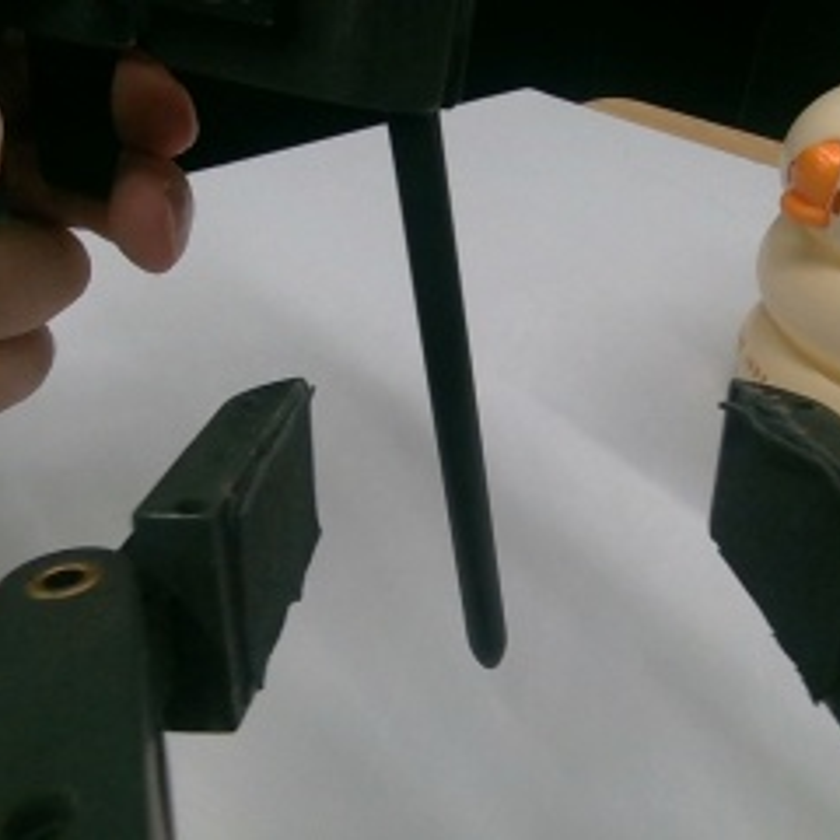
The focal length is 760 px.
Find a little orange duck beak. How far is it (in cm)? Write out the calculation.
Position in the image: (810, 201)
Edges: (813, 145), (813, 225)
Apparent span = 225 - 145 = 80 px
Real span: about 2.0 cm
Depth = focal length * real span / apparent span = 760 * 2.0 / 80 = 19.0 cm
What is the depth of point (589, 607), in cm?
19.4
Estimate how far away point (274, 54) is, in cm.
9.5
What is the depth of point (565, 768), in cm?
16.0
